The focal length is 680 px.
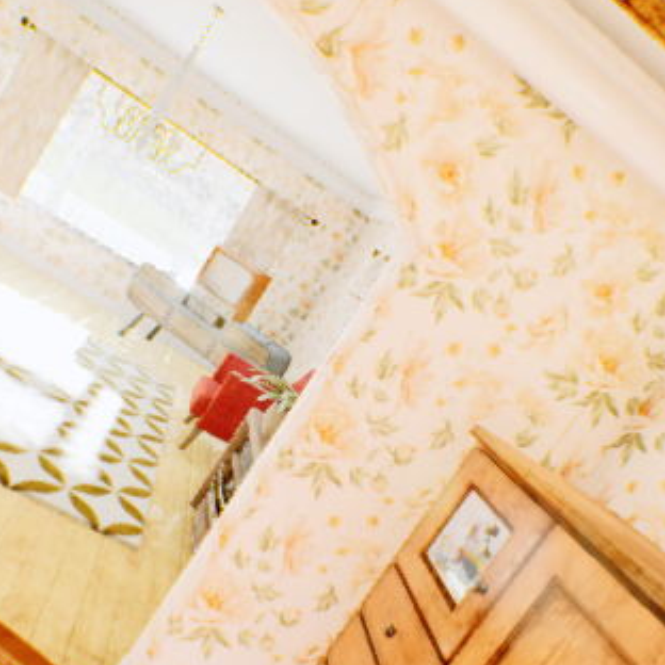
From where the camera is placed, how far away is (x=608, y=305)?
2.68 metres

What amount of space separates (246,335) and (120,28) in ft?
13.3

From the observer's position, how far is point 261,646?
107 inches

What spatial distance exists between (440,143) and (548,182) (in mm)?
435

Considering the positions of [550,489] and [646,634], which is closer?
[646,634]

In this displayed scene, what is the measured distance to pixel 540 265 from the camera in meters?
2.61

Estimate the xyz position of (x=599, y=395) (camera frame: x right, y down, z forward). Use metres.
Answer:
(1.08, 0.27, 2.75)

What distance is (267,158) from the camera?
9210 mm

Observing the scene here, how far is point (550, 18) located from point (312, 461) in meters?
1.74

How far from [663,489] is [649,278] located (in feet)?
2.68

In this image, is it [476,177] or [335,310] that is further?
[335,310]

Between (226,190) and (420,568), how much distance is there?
25.4ft

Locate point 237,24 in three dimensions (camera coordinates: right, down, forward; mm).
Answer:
(-716, -2281, 5385)

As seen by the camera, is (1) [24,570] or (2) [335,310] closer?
(1) [24,570]

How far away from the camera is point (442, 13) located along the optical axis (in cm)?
240

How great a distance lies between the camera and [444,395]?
8.68ft

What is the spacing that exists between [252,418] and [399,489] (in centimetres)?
235

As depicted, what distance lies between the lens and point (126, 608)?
3470mm

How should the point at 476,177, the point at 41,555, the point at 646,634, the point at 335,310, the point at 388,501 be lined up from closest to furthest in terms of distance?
the point at 646,634, the point at 476,177, the point at 388,501, the point at 41,555, the point at 335,310

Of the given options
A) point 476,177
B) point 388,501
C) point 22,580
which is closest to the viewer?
point 476,177

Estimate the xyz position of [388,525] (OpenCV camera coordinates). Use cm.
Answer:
(23, 79, 271)

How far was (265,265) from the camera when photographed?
9337 millimetres

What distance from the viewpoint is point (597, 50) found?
2.38 metres
